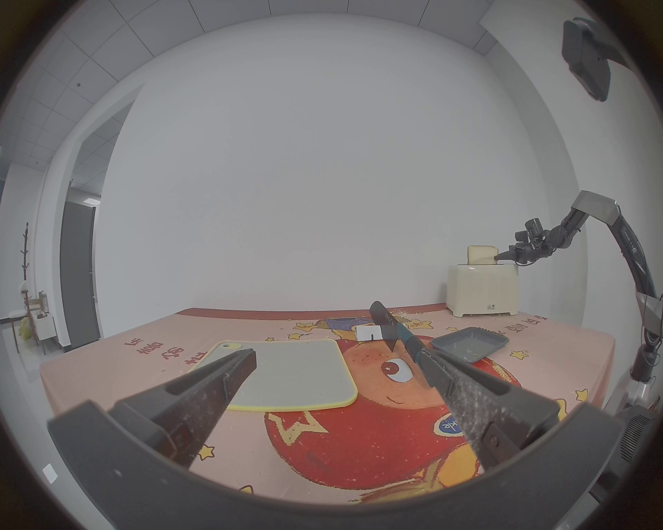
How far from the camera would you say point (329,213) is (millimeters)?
636 mm
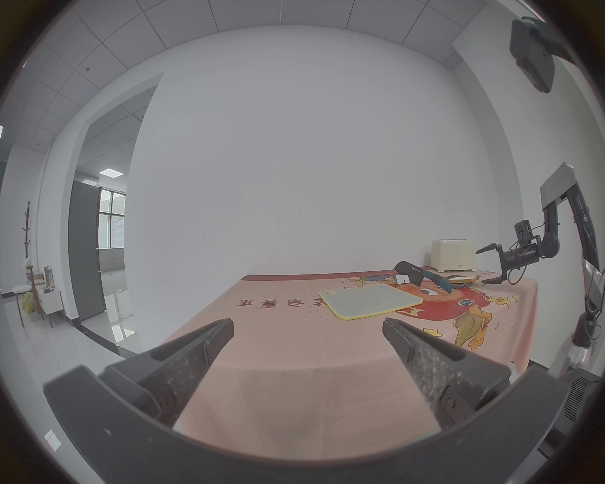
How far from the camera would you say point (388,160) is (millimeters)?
819 mm
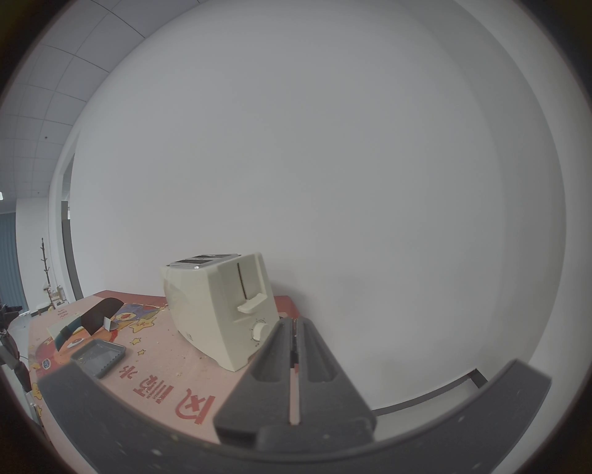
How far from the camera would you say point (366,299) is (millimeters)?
421 mm
